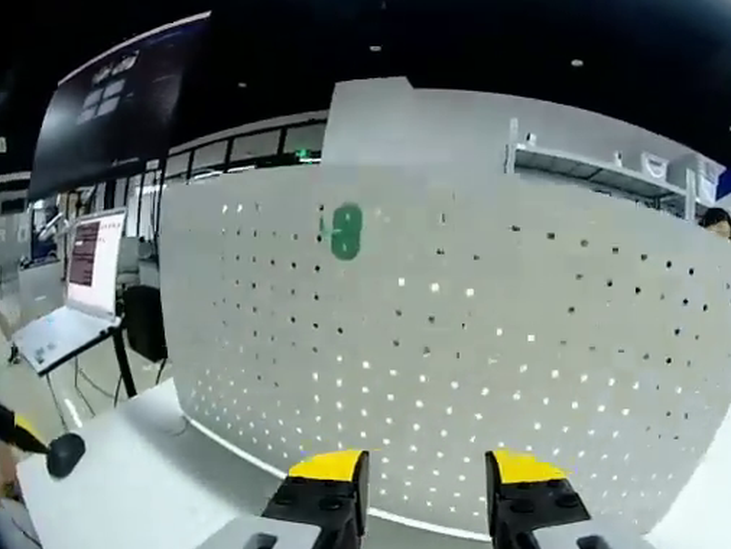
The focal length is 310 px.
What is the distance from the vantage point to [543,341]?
19.2 centimetres

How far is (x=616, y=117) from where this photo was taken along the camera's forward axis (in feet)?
6.228

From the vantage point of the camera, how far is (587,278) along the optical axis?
17.5cm

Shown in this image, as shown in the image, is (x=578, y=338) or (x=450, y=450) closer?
(x=578, y=338)

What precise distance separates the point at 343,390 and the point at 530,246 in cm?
20.3

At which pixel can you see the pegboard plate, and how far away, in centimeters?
(549, 330), 19.0 centimeters

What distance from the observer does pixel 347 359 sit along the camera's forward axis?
0.261 metres

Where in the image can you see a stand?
(65,330)

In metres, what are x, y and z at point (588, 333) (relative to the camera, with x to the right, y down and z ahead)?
(0.161, 0.040, 0.177)

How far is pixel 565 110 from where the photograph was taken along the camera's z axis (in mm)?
2115

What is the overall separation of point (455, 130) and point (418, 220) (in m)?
2.725

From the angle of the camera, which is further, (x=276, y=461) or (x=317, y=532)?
(x=276, y=461)

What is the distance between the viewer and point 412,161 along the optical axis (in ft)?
8.617

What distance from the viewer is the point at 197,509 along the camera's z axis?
9.75 inches

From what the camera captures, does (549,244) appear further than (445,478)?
No

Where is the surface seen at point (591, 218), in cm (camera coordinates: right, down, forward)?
(15.5, -4.4, 17.0)

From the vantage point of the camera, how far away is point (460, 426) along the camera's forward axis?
0.226 metres

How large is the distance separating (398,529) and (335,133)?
118.78 inches

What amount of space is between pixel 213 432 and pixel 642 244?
56.7 cm
